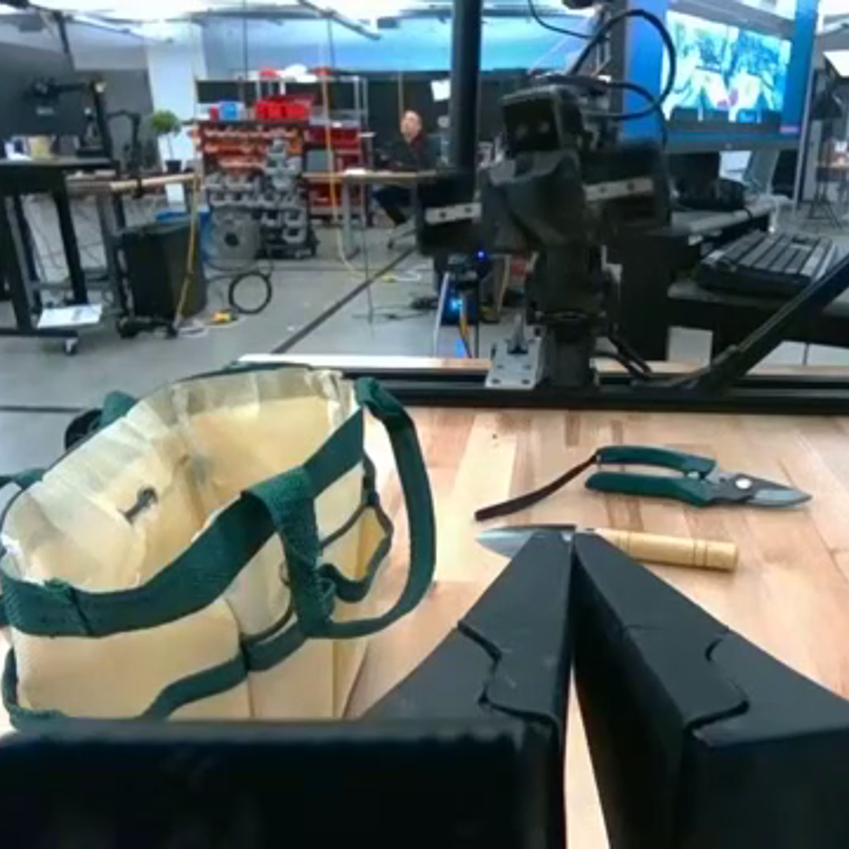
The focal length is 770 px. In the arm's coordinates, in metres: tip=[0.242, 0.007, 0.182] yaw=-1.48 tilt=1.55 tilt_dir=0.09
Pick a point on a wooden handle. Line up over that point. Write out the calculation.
Wooden handle: pixel (706, 557)
Going straight down, the gripper lands: below the image
Offset right in the image ≈ 0.123 m
Offset up in the image ≈ 0.338 m
Image right, in the arm's axes = (cos(yaw), sin(yaw)) = (cos(-1.48), sin(-1.48)) = (0.091, -0.996)
Image up, in the arm's axes = (-sin(yaw), cos(yaw)) = (0.996, 0.091)
Move = offset right × image right + offset up × image up = 0.123 × (0.091, -0.996) + 0.338 × (0.996, 0.091) = (0.348, -0.092) m
New position = tip + move = (0.242, 0.007) + (0.348, -0.092) = (0.590, -0.085) m
Length of the move = √(0.348² + (-0.092)²) = 0.360 m
Already lined up (within 0.02 m)? 0.360 ≥ 0.02, so no
